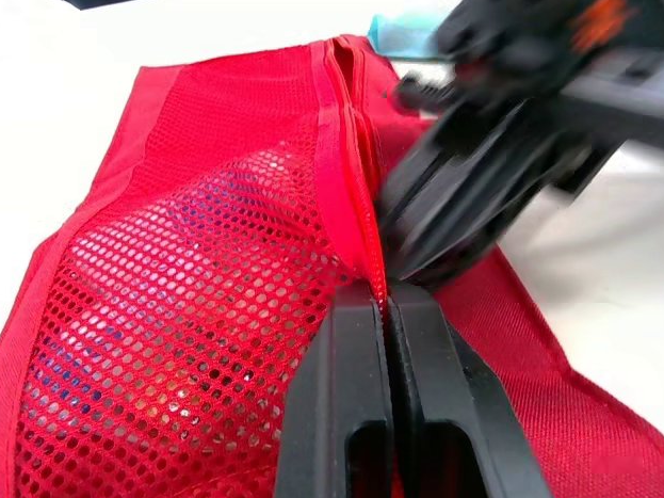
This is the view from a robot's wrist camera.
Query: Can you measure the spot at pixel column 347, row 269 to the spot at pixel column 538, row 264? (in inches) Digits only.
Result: 2.9
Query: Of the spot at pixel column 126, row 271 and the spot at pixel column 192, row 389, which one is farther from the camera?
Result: spot at pixel column 126, row 271
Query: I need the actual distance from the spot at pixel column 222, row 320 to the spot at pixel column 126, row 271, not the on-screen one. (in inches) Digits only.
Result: 1.8
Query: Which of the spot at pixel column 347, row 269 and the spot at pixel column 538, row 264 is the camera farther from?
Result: spot at pixel column 538, row 264
